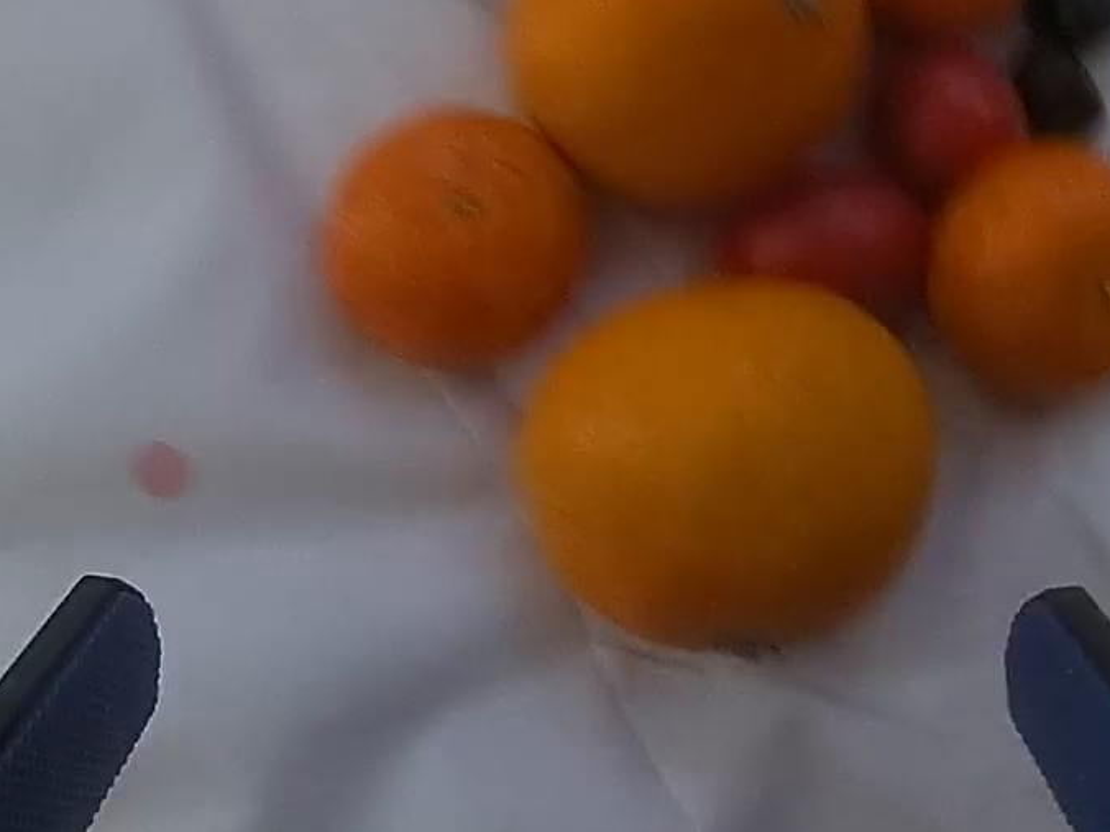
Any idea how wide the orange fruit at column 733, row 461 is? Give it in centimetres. About 6.0cm.
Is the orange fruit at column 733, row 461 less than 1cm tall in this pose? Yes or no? No.
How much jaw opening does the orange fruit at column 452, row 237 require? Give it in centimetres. About 4.2cm.
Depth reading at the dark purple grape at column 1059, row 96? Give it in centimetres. About 17.6cm.
